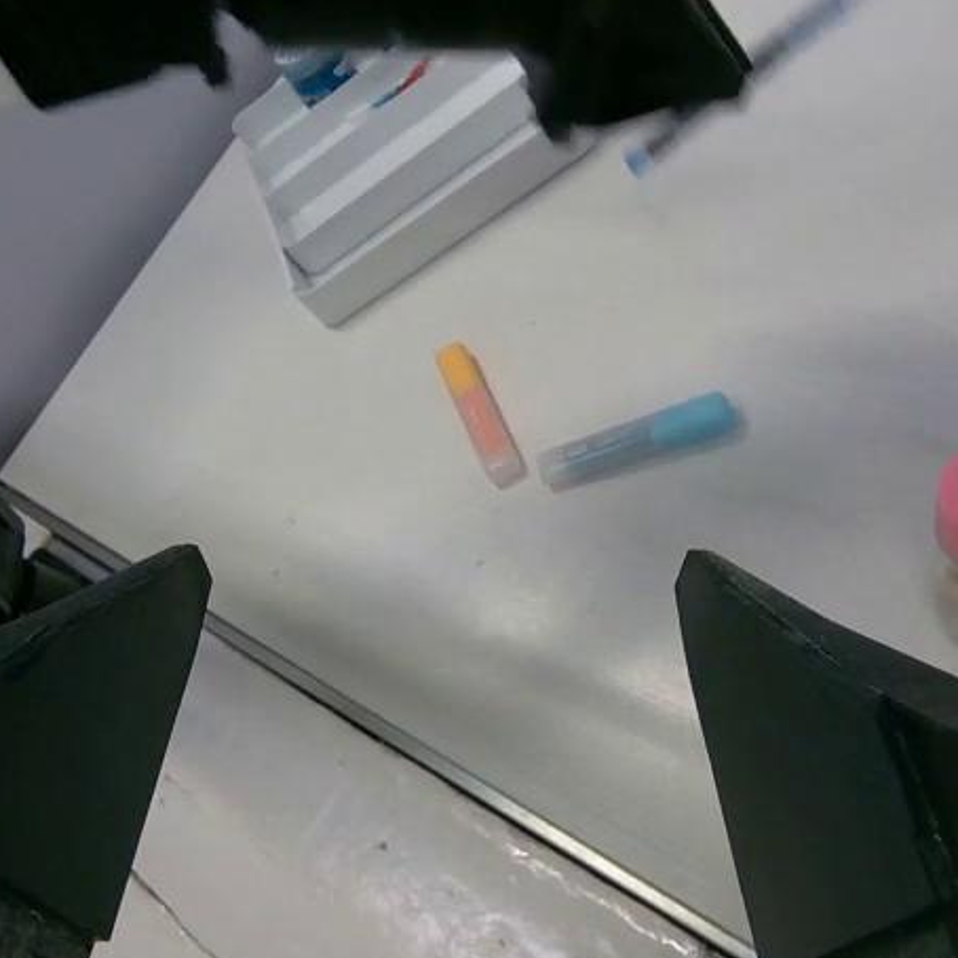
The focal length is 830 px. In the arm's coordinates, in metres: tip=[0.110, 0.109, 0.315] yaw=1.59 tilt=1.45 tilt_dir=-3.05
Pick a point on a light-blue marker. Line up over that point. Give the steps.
Light-blue marker: pixel (642, 439)
Spot straight below the gripper: (760, 815)
Gap right in the image: about -0.030 m
Gap up in the image: about 0.203 m
Image right, in the arm's axes = (cos(yaw), sin(yaw)) = (cos(1.59), sin(1.59)) = (-0.019, 1.000)
Image up, in the arm's axes = (-sin(yaw), cos(yaw)) = (-1.000, -0.019)
Move = gap right * image right + gap up * image up = -0.030 * (-0.019, 1.000) + 0.203 * (-1.000, -0.019) = (-0.202, -0.034) m
Target = tip + move = (0.110, 0.109) + (-0.202, -0.034) = (-0.092, 0.075) m
Length of the move = sqrt((-0.202)^2 + (-0.034)^2) = 0.205 m
Already lined up (within 0.02 m)? 0.205 >= 0.02, so no
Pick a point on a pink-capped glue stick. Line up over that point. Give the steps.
Pink-capped glue stick: pixel (482, 416)
Spot straight below the gripper: (760, 815)
Gap right in the image: about -0.135 m
Gap up in the image: about 0.253 m
Image right, in the arm's axes = (cos(yaw), sin(yaw)) = (cos(1.59), sin(1.59)) = (-0.019, 1.000)
Image up, in the arm's axes = (-sin(yaw), cos(yaw)) = (-1.000, -0.019)
Move = gap right * image right + gap up * image up = -0.135 * (-0.019, 1.000) + 0.253 * (-1.000, -0.019) = (-0.250, -0.140) m
Target = tip + move = (0.110, 0.109) + (-0.250, -0.140) = (-0.140, -0.031) m
Length of the move = sqrt((-0.250)^2 + (-0.140)^2) = 0.287 m
Already lined up (within 0.02 m)? 0.287 >= 0.02, so no
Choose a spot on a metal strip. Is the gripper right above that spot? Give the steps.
Metal strip: pixel (444, 769)
Spot straight below the gripper: (760, 815)
Gap right in the image: about -0.164 m
Gap up in the image: about 0.034 m
Image right, in the arm's axes = (cos(yaw), sin(yaw)) = (cos(1.59), sin(1.59)) = (-0.019, 1.000)
Image up, in the arm's axes = (-sin(yaw), cos(yaw)) = (-1.000, -0.019)
Move = gap right * image right + gap up * image up = -0.164 * (-0.019, 1.000) + 0.034 * (-1.000, -0.019) = (-0.031, -0.165) m
Target = tip + move = (0.110, 0.109) + (-0.031, -0.165) = (0.079, -0.056) m
Length of the move = sqrt((-0.031)^2 + (-0.165)^2) = 0.168 m
Lined up (within 0.02 m)? 0.168 >= 0.02, so no
